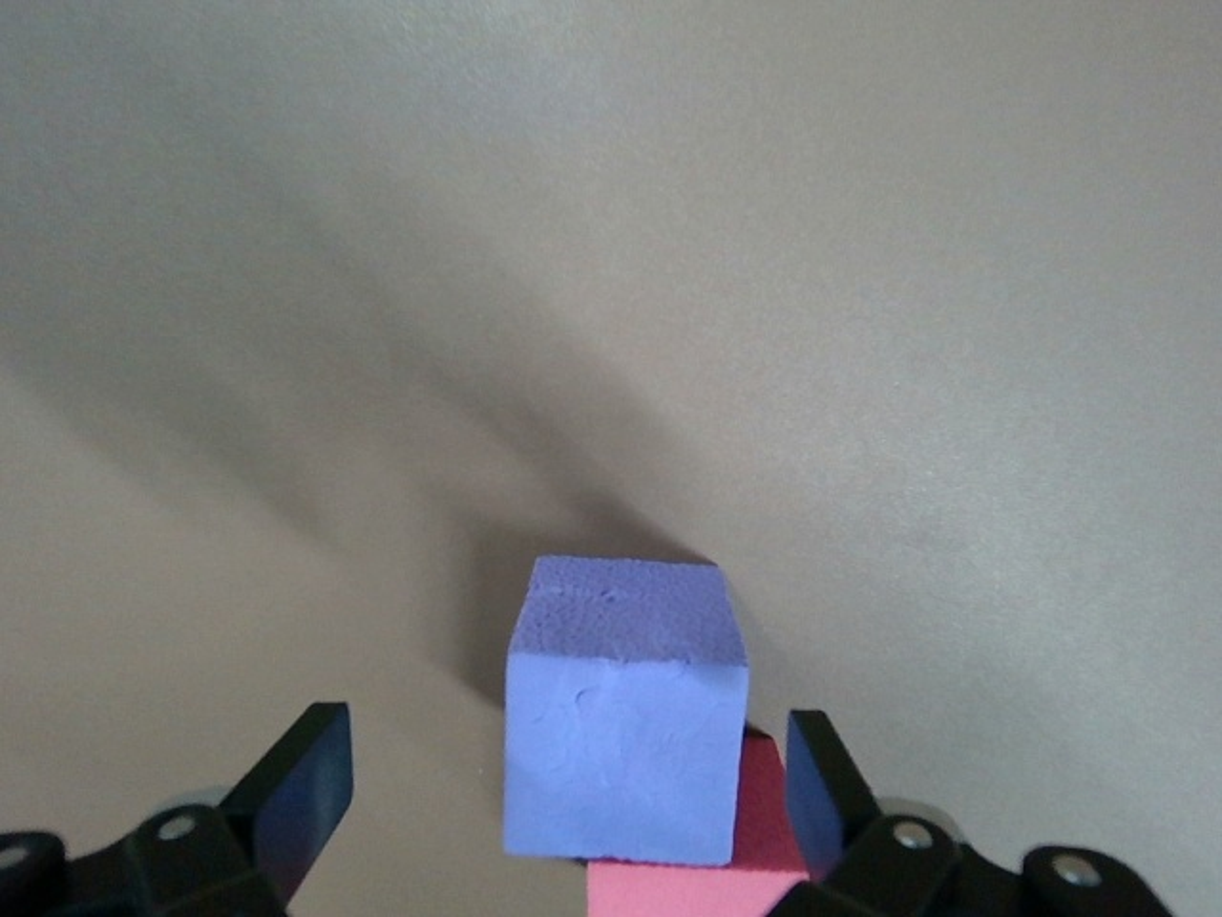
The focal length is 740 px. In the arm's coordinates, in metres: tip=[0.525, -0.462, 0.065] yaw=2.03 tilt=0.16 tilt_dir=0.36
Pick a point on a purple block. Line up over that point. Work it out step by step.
Purple block: pixel (621, 717)
Spot straight below the gripper: (574, 713)
Gap right in the picture ≈ 0.011 m
Gap up in the picture ≈ -0.001 m
Picture right, in the arm's axes = (cos(yaw), sin(yaw)) = (cos(2.03), sin(2.03)) = (-0.443, 0.896)
Picture up, in the arm's axes = (-sin(yaw), cos(yaw)) = (-0.896, -0.443)
Move = gap right · picture right + gap up · picture up = 0.011 · (-0.443, 0.896) + (-0.001) · (-0.896, -0.443) = (-0.004, 0.010) m
Target = tip + move = (0.525, -0.462) + (-0.004, 0.010) = (0.521, -0.452) m
Distance to move = √((-0.004)² + 0.010²) = 0.011 m
Lined up before the move (within 0.02 m)? 0.011 < 0.02, so yes
